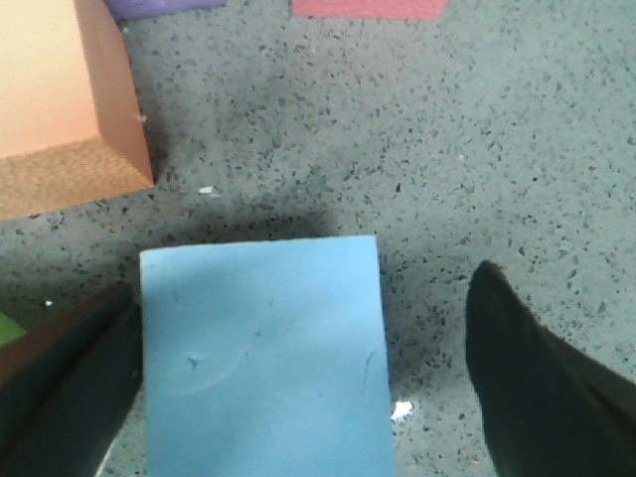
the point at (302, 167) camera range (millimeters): 188
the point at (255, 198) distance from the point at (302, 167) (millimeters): 22
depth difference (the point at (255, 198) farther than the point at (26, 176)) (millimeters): 49
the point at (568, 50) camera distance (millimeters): 207
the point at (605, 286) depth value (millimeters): 191
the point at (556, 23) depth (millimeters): 209
